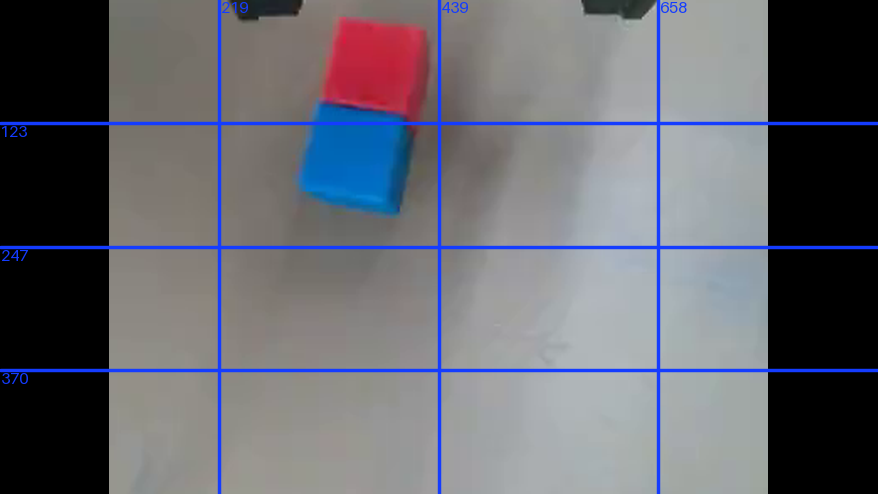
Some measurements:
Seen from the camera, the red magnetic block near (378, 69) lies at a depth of 24 cm.
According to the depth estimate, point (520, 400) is 27 cm from the camera.
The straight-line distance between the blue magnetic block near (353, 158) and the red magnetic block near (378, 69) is 4 cm.
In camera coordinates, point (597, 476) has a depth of 26 cm.
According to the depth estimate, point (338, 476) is 27 cm from the camera.
